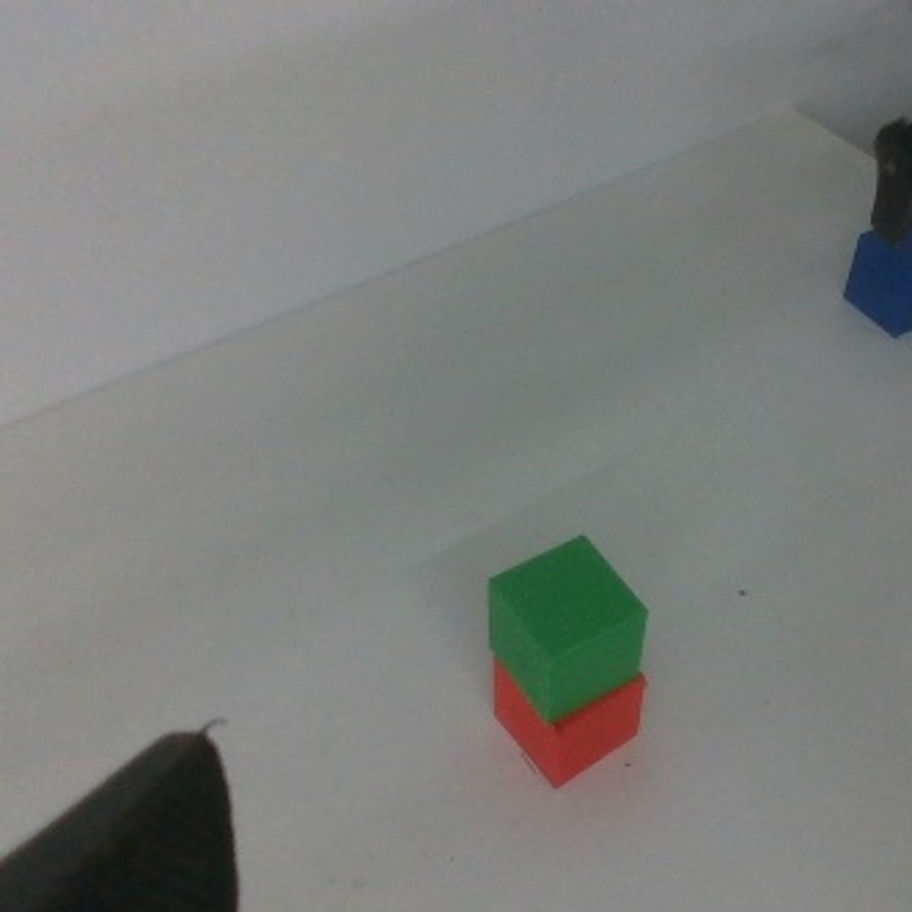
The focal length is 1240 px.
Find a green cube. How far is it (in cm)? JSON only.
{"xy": [564, 608], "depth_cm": 51.9}
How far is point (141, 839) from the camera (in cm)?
9.8
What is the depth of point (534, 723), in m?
0.566
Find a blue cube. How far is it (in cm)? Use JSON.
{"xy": [907, 273], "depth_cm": 77.2}
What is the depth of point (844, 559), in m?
0.681
